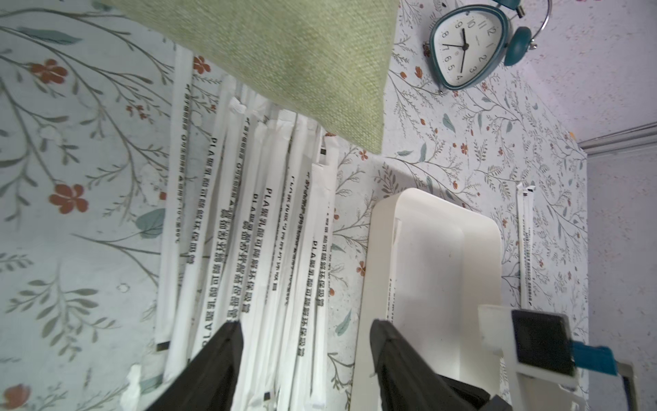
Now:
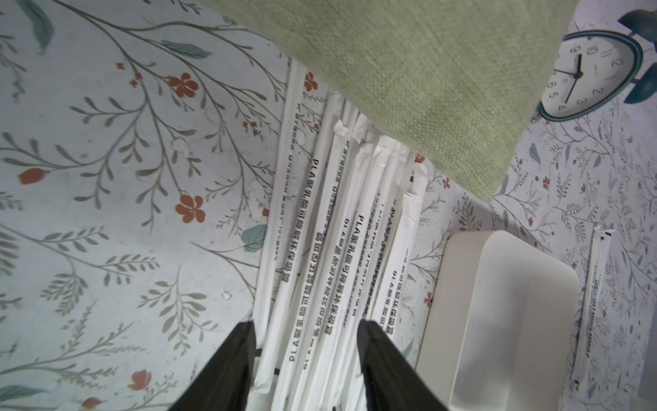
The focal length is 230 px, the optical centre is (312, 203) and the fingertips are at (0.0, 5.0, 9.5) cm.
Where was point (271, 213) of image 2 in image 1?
[168, 196]
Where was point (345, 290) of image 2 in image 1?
[261, 266]
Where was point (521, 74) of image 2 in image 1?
[353, 17]
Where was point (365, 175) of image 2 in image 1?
[270, 149]
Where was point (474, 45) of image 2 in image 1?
out of view
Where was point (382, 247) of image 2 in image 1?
[301, 219]
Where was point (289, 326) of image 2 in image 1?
[199, 310]
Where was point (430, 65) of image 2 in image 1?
[264, 13]
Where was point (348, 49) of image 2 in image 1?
[176, 1]
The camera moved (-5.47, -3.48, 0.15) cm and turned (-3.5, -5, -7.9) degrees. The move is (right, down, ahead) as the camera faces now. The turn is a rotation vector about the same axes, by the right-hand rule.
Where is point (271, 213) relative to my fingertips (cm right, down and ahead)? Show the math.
Same point in image 1: (168, 196)
Lens distortion: small
With the camera's turn undone = (168, 196) rotated by (3.5, 5, 7.9) degrees = (197, 165)
Shift in x = 197 - 271 = -74 px
Pixels from centre = 197 - 312 = -115 px
Depth = (focal length × move right - pixels from centre × move ahead) / shift = (230 × (-5.47) - (-115) × 0.15) / (-74) = (-1258.1 - (-17.25)) / (-74) = -1240.85 / (-74) = 16.8 cm
Right of the camera = (x - centre x) × depth / focal length = (271 - 312) × 16.8 / 230 = -3.0 cm
Down from the camera = (y - centre y) × depth / focal length = (213 - 203) × 16.8 / 230 = 0.7 cm
From the fingertips = (right, down, depth) - fingertips = (-3.0, 0.7, 16.8) - (0.0, 5.0, 9.5) = (-3.0, -4.3, 7.3) cm
Would closing now pinch that exact spot? no
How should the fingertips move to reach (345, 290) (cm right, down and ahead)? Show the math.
Same point in image 1: (261, 266)
Lens distortion: small
With the camera's turn undone = (261, 266) rotated by (3.5, 5, 7.9) degrees = (275, 244)
Shift in x = 275 - 345 = -70 px
Pixels from centre = 275 - 312 = -37 px
Depth = (focal length × move right - pixels from centre × move ahead) / shift = (230 × (-5.47) - (-37) × 0.15) / (-70) = (-1258.1 - (-5.55)) / (-70) = -1252.55 / (-70) = 17.9 cm
Right of the camera ≈ 2.6 cm
Down from the camera ≈ 6.4 cm
From the fingertips = (right, down, depth) - fingertips = (2.6, 6.4, 17.9) - (0.0, 5.0, 9.5) = (2.6, 1.4, 8.4) cm
Would closing now pinch that exact spot? no
